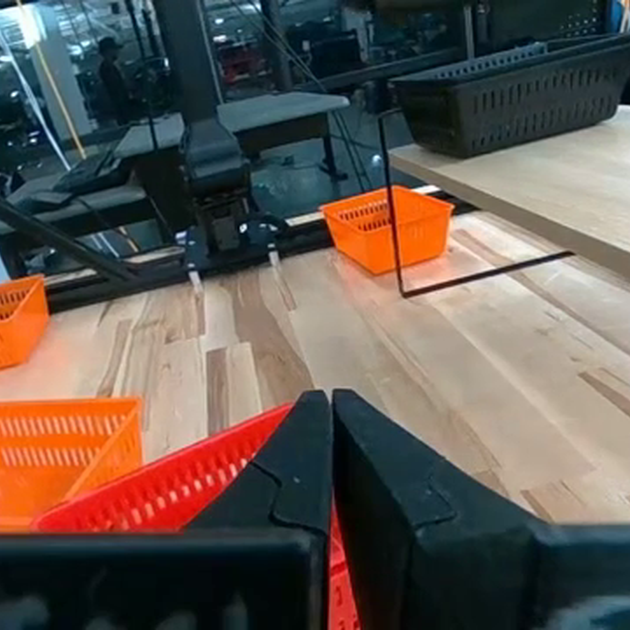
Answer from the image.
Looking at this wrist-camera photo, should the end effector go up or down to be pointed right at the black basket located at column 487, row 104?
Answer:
The answer is up.
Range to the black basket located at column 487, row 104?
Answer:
It's 16.5 inches away.
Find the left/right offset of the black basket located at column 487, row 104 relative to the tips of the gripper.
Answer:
5.7 inches right, approximately.
